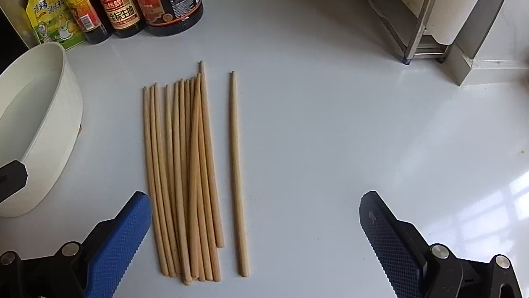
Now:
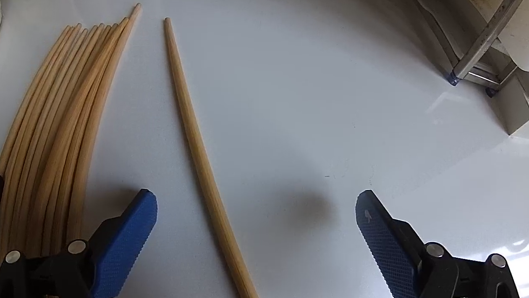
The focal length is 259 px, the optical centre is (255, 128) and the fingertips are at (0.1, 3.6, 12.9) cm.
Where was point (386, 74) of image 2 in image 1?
[357, 71]
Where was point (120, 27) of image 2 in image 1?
[198, 81]
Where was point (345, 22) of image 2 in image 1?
[326, 43]
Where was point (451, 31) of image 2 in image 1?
[402, 25]
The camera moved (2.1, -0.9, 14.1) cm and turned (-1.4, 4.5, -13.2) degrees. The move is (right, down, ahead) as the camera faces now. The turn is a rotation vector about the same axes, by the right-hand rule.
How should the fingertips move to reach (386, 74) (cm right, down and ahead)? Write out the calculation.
Same point in image 1: (357, 71)
Lens distortion: large, but it mostly cancels out here
Corrected for the turn = (357, 71) rotated by (1.4, -4.5, 13.2) degrees = (345, 88)
Shift in x = 345 - 386 = -41 px
Pixels from centre = 345 - 255 = 90 px
Depth = (focal length * move right - pixels from centre * move ahead) / shift = (259 * 2.1 - 90 * 14.1) / (-41) = (543.9 - 1269) / (-41) = -725.1 / (-41) = 17.7 cm
Right of the camera: about 10.0 cm
Down from the camera: about -4.1 cm
From the fingertips = (right, down, depth) - fingertips = (10.0, -4.1, 17.7) - (0.1, 3.6, 12.9) = (9.9, -7.7, 4.8) cm
Would the fingertips close on that exact spot? no
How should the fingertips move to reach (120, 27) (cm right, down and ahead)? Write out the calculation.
Same point in image 1: (198, 81)
Lens distortion: too large to triangulate
Depth by eye: about 16.4 cm
Right of the camera: about -10.1 cm
Down from the camera: about -7.5 cm
From the fingertips = (right, down, depth) - fingertips = (-10.1, -7.5, 16.4) - (0.1, 3.6, 12.9) = (-10.2, -11.1, 3.5) cm
Would the fingertips close on that exact spot? no
